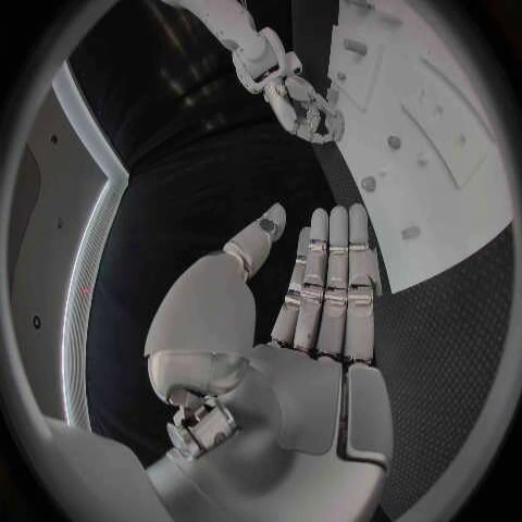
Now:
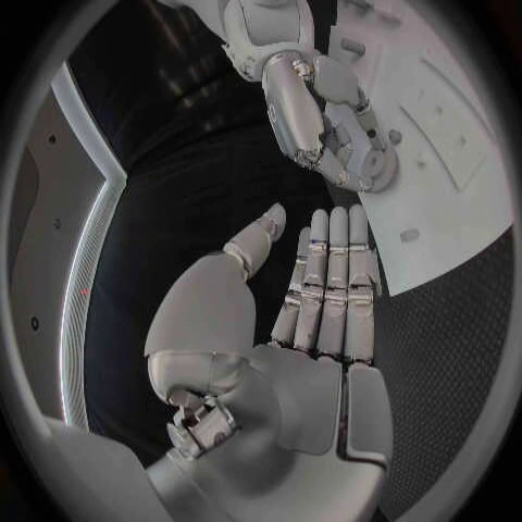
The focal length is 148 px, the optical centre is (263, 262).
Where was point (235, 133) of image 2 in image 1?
[235, 132]
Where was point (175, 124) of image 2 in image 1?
[176, 124]
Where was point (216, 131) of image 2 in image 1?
[217, 130]
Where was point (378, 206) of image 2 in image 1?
[379, 203]
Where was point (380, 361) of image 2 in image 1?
[380, 360]
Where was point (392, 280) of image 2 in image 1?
[392, 276]
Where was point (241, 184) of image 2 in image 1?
[242, 183]
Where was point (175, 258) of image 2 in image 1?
[176, 257]
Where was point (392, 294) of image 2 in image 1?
[393, 290]
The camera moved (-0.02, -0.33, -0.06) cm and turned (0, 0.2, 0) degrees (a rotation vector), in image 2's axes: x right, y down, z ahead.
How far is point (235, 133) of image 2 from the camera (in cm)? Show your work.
In image 1: (235, 132)
Lens distortion: too large to triangulate
Depth ~ 114.3 cm
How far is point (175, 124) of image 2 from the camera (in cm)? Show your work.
In image 1: (176, 124)
Lens distortion: too large to triangulate
Depth ~ 95.2 cm
